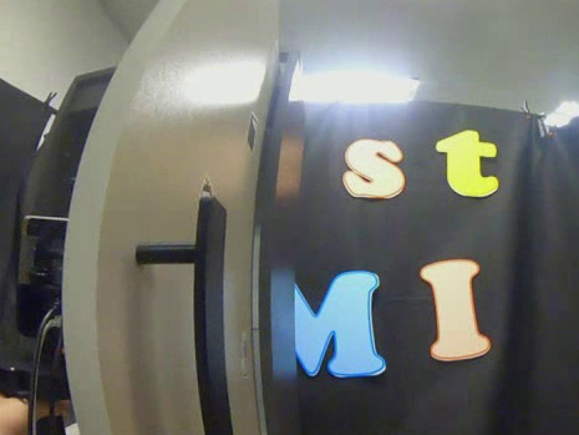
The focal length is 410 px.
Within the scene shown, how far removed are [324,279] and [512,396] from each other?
1.933 ft

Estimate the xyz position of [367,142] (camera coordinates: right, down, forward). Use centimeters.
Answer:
(22.4, -26.3, 119.2)

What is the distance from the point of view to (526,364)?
0.795 m

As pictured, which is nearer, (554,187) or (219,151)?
(219,151)

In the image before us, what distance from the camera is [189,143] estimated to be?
0.789 feet

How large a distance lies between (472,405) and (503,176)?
773mm

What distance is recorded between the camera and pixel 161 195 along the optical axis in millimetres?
199

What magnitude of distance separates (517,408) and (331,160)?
3.060 feet

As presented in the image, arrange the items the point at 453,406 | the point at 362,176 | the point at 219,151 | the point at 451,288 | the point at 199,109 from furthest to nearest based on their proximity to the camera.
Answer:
the point at 362,176
the point at 451,288
the point at 453,406
the point at 219,151
the point at 199,109

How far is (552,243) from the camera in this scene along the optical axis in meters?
0.879

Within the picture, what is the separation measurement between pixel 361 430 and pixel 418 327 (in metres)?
0.323

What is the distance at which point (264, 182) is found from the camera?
0.486 m

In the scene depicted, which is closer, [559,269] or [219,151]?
[219,151]

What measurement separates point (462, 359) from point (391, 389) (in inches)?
7.82

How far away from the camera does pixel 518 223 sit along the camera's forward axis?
0.993 m

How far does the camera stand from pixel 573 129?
901 millimetres

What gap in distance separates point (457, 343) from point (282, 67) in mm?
797

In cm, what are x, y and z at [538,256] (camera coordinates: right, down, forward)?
(65.5, 9.5, 90.4)

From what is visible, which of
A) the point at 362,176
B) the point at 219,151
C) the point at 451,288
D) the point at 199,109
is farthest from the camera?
the point at 362,176

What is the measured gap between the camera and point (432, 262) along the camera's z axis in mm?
982

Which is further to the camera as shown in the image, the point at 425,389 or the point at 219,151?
the point at 425,389

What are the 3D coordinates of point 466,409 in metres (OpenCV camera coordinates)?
(0.403, 0.515, 0.770)

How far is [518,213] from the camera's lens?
3.310 ft
